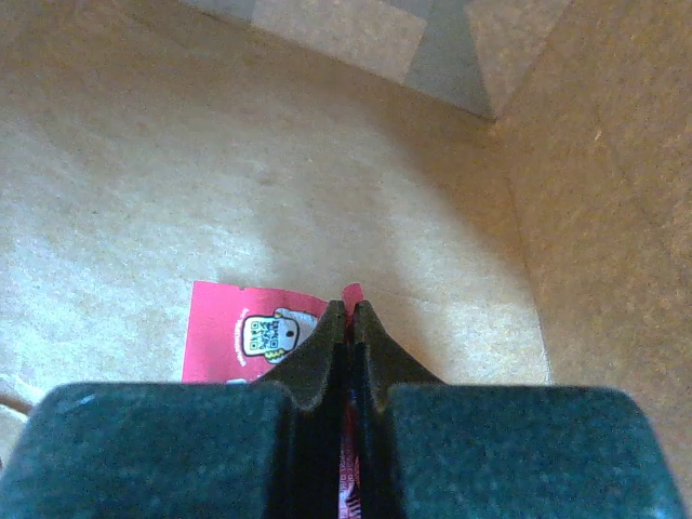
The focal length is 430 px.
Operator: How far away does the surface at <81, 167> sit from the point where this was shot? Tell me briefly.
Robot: The camera is 21.2cm from the surface at <81, 167>.
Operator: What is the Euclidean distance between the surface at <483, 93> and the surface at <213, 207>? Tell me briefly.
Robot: 22.8cm or so.
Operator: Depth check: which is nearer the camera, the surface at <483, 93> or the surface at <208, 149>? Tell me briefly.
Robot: The surface at <208, 149> is closer to the camera.
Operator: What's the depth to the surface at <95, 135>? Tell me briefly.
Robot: That's 22.2cm.
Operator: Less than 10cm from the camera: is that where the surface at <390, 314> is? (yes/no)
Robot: no
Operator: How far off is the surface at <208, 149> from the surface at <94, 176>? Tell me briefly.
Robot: It's about 5.9cm.
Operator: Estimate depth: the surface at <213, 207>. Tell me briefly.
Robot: Its depth is about 22.2cm.
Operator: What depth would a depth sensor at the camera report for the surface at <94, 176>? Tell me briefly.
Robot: 21.2cm, roughly.
